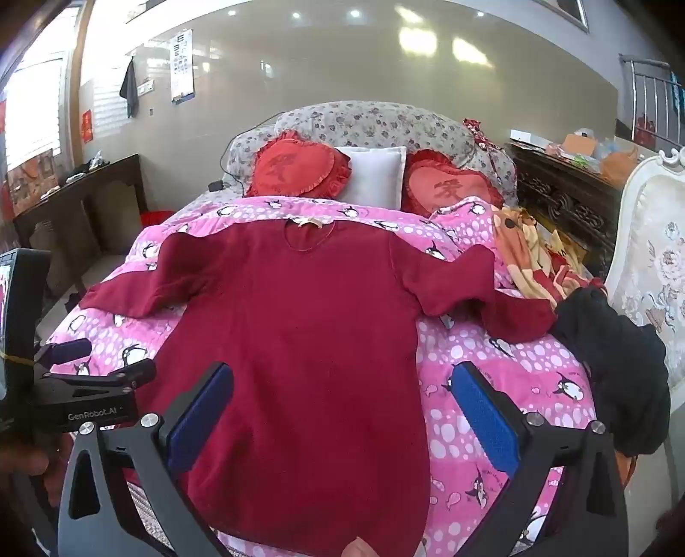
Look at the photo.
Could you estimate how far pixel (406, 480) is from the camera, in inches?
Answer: 7.5 in
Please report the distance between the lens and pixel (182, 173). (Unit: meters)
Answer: 1.379 m
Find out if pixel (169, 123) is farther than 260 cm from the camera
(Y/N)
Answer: N
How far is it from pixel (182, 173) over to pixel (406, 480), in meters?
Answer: 1.873 m
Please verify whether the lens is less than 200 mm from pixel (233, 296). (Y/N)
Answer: N
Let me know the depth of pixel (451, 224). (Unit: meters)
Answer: 0.633 m
